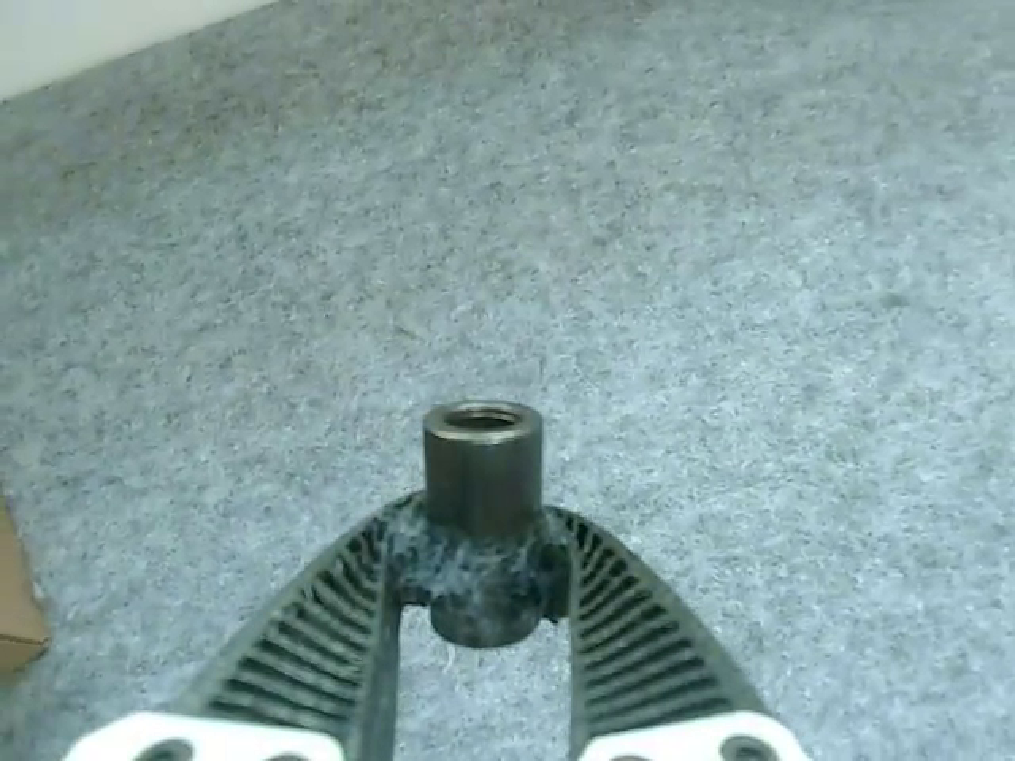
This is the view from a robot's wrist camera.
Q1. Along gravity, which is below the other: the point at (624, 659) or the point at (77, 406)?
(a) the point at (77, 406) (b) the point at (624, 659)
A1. (a) the point at (77, 406)

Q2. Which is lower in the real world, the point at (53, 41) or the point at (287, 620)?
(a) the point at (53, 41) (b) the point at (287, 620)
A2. (a) the point at (53, 41)

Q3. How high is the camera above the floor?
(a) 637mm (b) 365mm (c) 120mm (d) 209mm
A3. (d) 209mm

